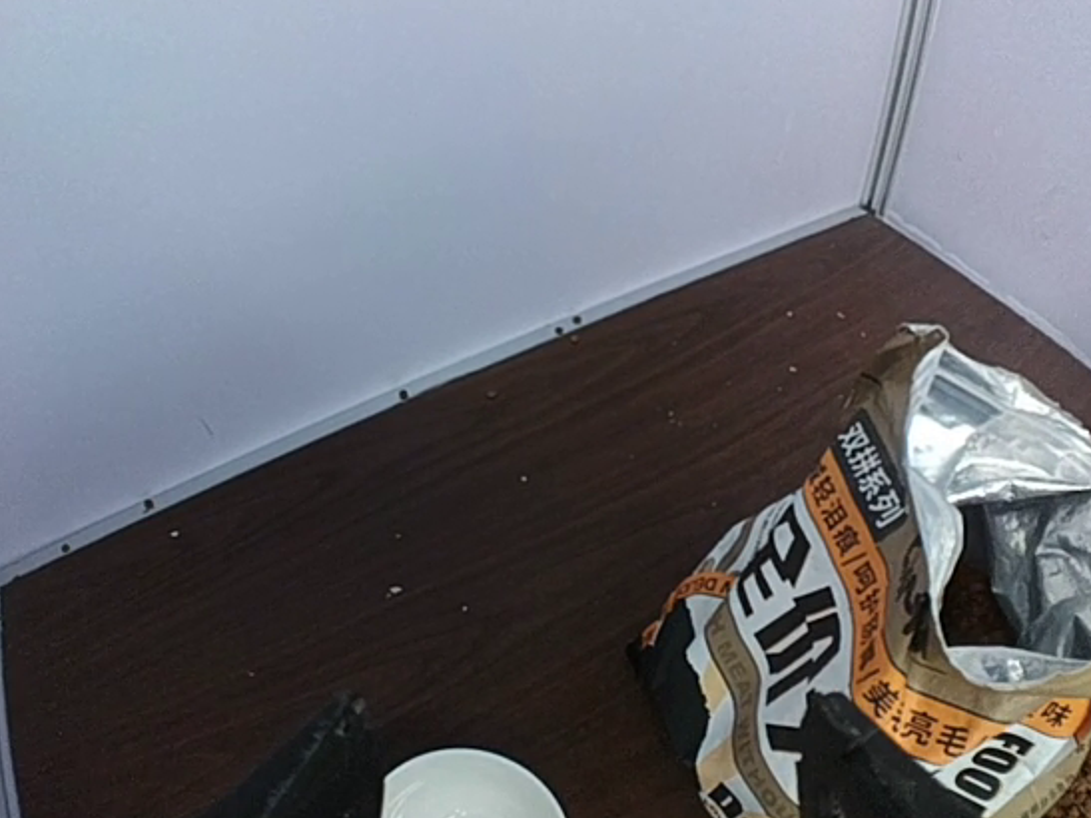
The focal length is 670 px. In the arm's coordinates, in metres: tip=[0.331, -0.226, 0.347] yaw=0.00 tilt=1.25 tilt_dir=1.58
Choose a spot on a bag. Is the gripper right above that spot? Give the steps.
Bag: at (816, 595)
Going straight down, the gripper lands: below the image
Error right in the image ≈ 0.077 m
Error up in the image ≈ 0.077 m
Image right, in the arm's axes = (cos(yaw), sin(yaw)) = (cos(0.00), sin(0.00)) = (1.000, 0.000)
Image up, in the arm's axes = (-sin(yaw), cos(yaw)) = (0.000, 1.000)
Move = error right × image right + error up × image up = 0.077 × (1.000, 0.000) + 0.077 × (0.000, 1.000) = (0.077, 0.077) m
Goal = tip + move = (0.331, -0.226) + (0.077, 0.077) = (0.408, -0.149) m
Distance to move = √(0.077² + 0.077²) = 0.109 m
Lined up (within 0.02 m)? 0.109 ≥ 0.02, so no
